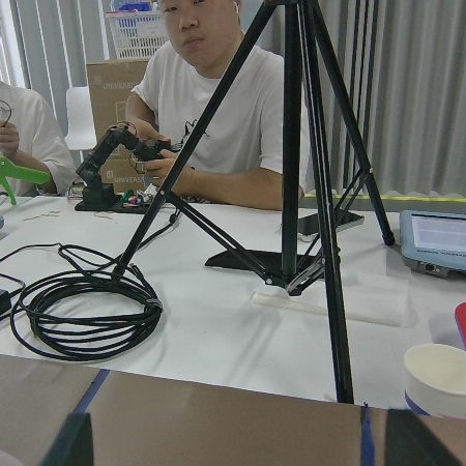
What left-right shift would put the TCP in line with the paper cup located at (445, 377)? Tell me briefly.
My estimate is 20.8 centimeters right.

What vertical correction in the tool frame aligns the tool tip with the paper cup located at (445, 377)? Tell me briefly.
Shift 8.8 centimeters down.

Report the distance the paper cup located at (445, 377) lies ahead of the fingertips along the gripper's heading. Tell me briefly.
Around 26.6 centimeters forward.

